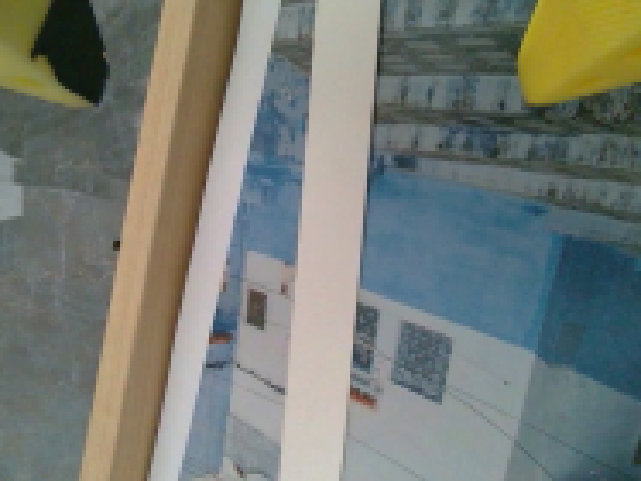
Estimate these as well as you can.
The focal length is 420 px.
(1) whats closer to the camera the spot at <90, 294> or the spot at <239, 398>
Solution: The spot at <239, 398>.
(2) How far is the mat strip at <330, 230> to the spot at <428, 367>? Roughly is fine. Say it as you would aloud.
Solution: Five centimetres.
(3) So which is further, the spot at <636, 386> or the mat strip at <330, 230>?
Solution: The mat strip at <330, 230>.
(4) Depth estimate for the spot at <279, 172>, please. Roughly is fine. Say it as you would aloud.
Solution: Sixteen centimetres.
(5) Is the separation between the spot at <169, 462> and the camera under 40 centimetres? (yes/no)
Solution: Yes.
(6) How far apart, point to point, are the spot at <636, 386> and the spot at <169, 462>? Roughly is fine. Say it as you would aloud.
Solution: Eighteen centimetres.
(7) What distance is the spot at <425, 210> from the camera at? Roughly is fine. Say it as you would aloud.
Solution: Thirteen centimetres.
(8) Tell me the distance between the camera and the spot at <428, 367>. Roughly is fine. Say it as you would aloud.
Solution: Thirteen centimetres.
